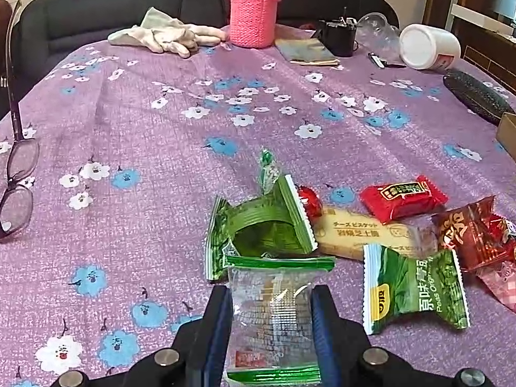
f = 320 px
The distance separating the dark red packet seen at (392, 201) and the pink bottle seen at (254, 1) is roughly 414 mm.
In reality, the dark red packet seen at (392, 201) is 24 mm wide.
